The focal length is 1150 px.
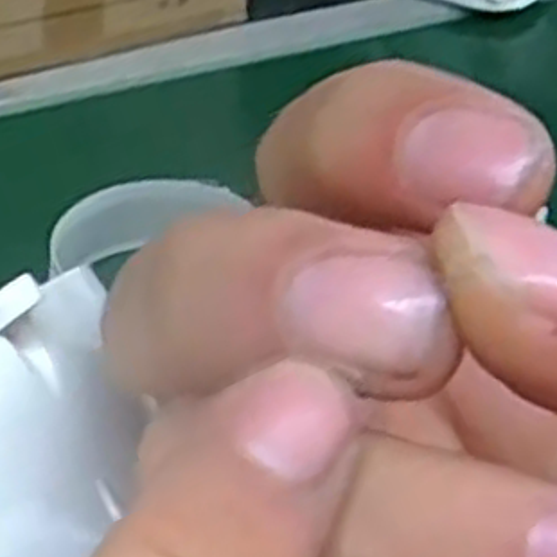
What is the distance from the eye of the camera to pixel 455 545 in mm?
94

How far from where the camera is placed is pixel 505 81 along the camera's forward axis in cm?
91.4

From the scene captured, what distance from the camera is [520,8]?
3.065 feet

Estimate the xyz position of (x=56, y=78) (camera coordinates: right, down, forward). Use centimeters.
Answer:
(-15.2, -13.6, 80.0)

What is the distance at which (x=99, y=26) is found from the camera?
0.804 metres

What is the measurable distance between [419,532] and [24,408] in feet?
0.155

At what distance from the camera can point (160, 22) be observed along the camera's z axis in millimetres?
832

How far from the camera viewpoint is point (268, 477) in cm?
9.0

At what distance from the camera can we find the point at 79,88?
805 millimetres

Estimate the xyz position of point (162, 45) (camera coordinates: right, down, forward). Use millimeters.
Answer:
(-82, -163, 831)

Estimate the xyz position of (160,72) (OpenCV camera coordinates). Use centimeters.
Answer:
(-8.4, -14.5, 83.5)

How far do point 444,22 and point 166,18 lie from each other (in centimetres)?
22.1

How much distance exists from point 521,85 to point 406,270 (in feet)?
2.839

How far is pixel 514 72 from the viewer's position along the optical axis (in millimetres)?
921

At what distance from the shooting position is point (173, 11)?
32.86 inches
